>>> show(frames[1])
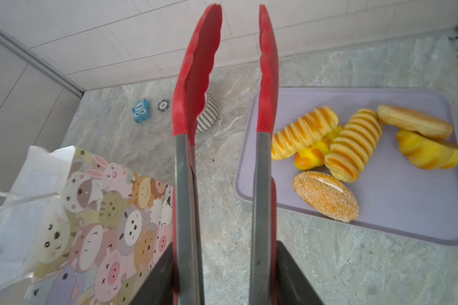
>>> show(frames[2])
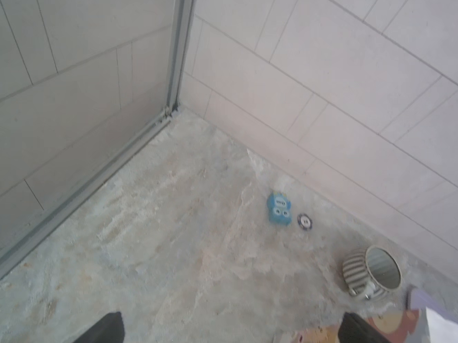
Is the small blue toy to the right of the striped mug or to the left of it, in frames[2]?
Left

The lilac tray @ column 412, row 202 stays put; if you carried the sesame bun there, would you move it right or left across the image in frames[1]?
Right

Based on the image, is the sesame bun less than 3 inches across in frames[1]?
Yes

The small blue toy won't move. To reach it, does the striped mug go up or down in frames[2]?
Up

